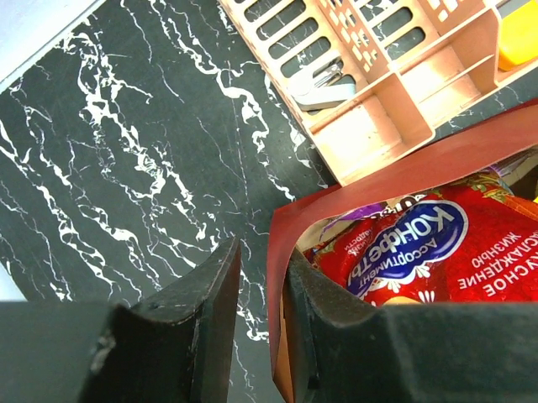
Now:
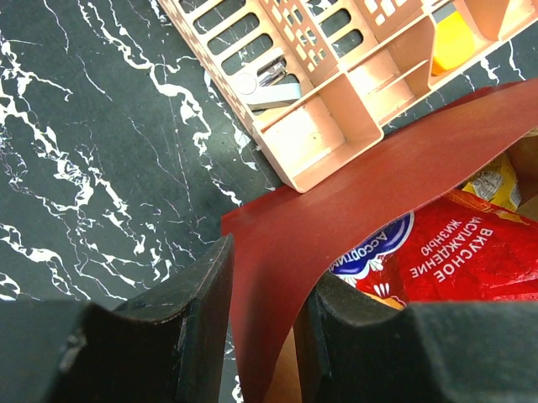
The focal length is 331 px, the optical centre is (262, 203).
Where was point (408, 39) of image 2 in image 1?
[471, 34]
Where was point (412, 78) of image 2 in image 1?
[477, 75]
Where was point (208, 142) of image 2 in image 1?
[266, 140]
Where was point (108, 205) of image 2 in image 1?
[177, 195]
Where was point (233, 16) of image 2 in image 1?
[293, 21]
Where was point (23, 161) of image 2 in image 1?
[112, 155]
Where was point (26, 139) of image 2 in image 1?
[115, 136]
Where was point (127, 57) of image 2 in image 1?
[198, 64]
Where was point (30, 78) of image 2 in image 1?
[121, 85]
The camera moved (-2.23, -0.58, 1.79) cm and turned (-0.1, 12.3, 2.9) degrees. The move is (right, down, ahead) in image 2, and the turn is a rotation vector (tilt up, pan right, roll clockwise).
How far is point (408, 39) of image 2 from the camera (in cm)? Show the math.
Match in image 1: (471, 34)
Lens distortion: small
Corrected for the turn = (471, 34) rotated by (0.1, -12.3, -2.9) degrees = (375, 42)
Shift in x = 375 − 408 = -33 px
Pixels from centre = 375 − 262 = 113 px
Depth = (focal length × move right − pixels from centre × move ahead) ÷ shift = (331 × (-2.23) − 113 × 1.79) ÷ (-33) = (-738.13 − 202.27) ÷ (-33) = -940.4 ÷ (-33) = 28.5 cm
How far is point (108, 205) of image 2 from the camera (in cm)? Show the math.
Match in image 1: (177, 195)
Lens distortion: small
Corrected for the turn = (177, 195) rotated by (0.1, -12.3, -2.9) degrees = (95, 200)
Shift in x = 95 − 108 = -13 px
Pixels from centre = 95 − 262 = -167 px
Depth = (focal length × move right − pixels from centre × move ahead) ÷ shift = (331 × (-2.23) − (-167) × 1.79) ÷ (-13) = (-738.13 − (-298.93)) ÷ (-13) = -439.2 ÷ (-13) = 33.8 cm
